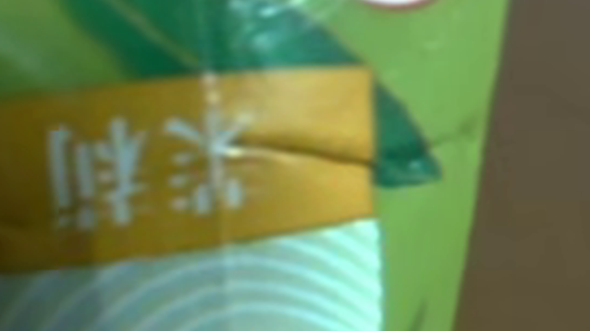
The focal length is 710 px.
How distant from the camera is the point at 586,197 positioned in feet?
0.922

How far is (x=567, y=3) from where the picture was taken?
0.223 metres

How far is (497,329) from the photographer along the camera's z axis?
343 mm

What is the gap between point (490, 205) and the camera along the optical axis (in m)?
0.282
